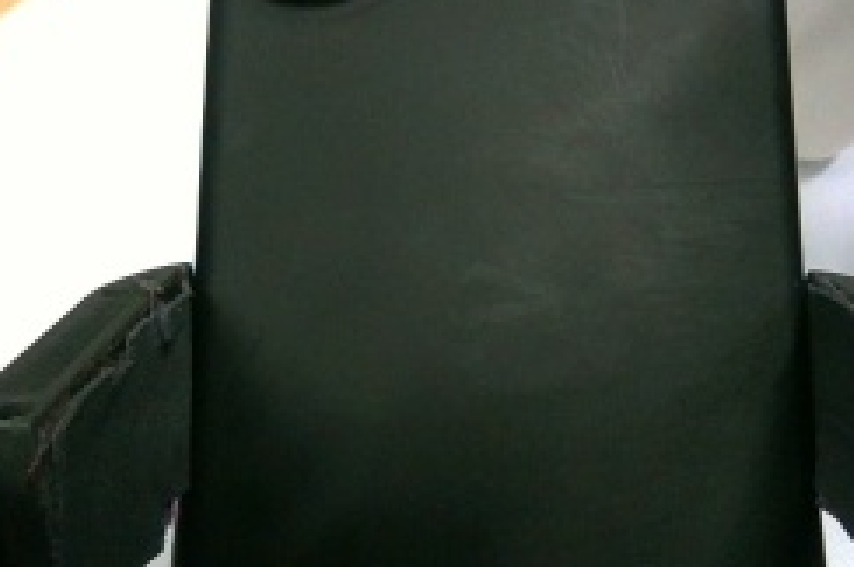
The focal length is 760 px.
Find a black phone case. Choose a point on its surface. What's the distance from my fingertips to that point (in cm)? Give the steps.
Where the fingertips would meet: pixel (488, 338), depth: about 11.4 cm
Black phone case: pixel (502, 519), depth: about 8.9 cm
Forward = object depth - fingertip depth = 8.9 - 11.4 = -2.5 cm
Right of the fingertips: about 0.0 cm
Down from the fingertips: about 2.0 cm
Total distance = sqrt(forward^2 + right^2 + down^2) = sqrt((-2.5)^2 + 0.0^2 + 2.0^2) = 3.2 cm
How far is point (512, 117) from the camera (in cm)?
9.7
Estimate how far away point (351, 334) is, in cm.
9.4
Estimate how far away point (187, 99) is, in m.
0.32
